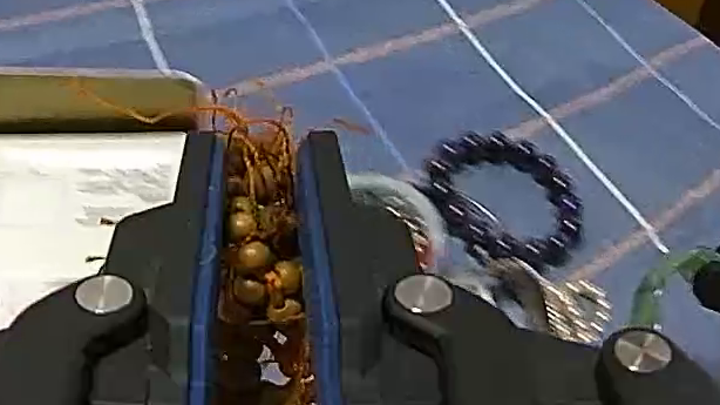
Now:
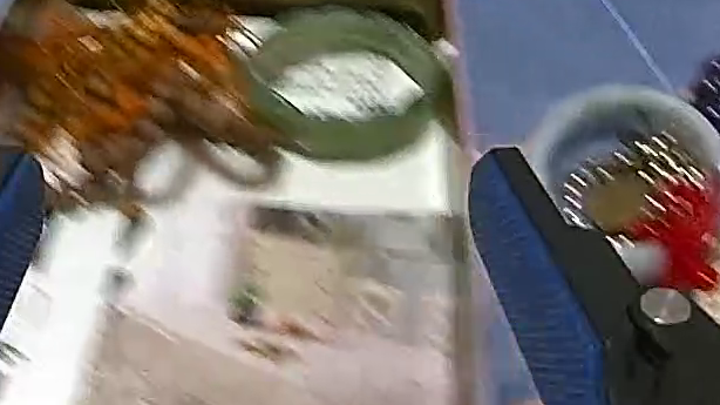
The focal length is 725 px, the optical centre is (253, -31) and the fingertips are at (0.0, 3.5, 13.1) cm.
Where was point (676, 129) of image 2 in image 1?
[398, 206]
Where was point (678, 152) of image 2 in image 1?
[401, 223]
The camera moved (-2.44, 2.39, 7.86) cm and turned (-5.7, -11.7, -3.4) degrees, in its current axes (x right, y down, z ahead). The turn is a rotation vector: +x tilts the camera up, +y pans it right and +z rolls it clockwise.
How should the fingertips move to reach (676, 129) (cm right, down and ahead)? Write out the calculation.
Match in image 1: (398, 206)
Lens distortion: too large to triangulate
Estimated depth ≈ 21.0 cm
Right of the camera ≈ 14.2 cm
Down from the camera ≈ 5.4 cm
From the fingertips = (right, down, depth) - fingertips = (14.2, 5.4, 21.0) - (0.0, 3.5, 13.1) = (14.2, 1.9, 7.9) cm
Between the fingers? no
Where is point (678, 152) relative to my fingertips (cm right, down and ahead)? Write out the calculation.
Match in image 1: (401, 223)
Lens distortion: too large to triangulate
Estimated depth ≈ 20.5 cm
Right of the camera ≈ 14.1 cm
Down from the camera ≈ 6.0 cm
From the fingertips = (right, down, depth) - fingertips = (14.1, 6.0, 20.5) - (0.0, 3.5, 13.1) = (14.1, 2.5, 7.4) cm
Between the fingers? no
